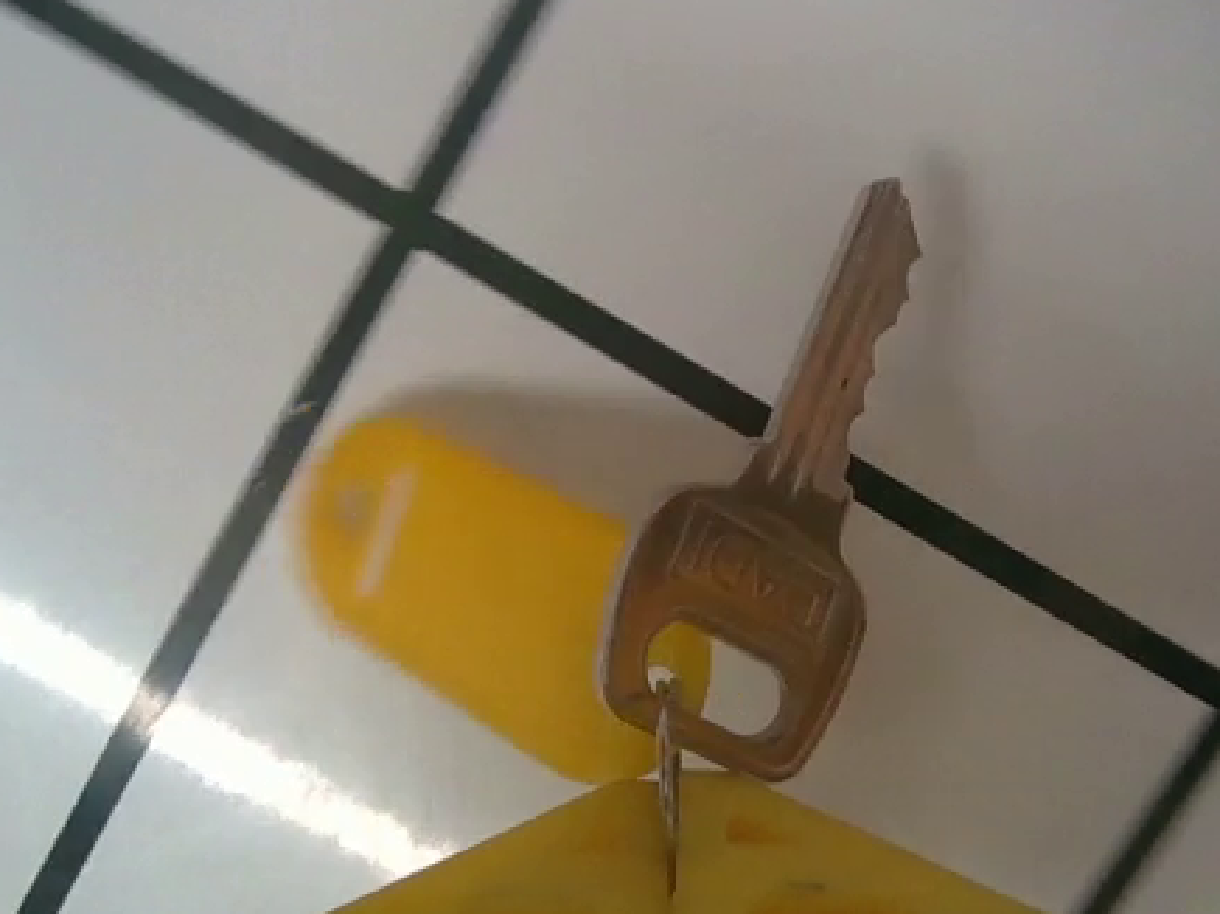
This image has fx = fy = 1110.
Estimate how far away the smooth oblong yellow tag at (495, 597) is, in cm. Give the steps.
Actual size ~ 2.4 cm
Opposite edges: (435, 688), (563, 497)
Size in the image = sqrt((563 - 435)**2 + (688 - 497)**2) = 230 px
Distance from the camera = focal length * actual size / size in the image = 1110 * 2.4 / 230 = 11.6 cm
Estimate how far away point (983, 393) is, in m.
0.11
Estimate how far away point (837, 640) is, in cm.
9.9
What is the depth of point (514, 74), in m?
0.11
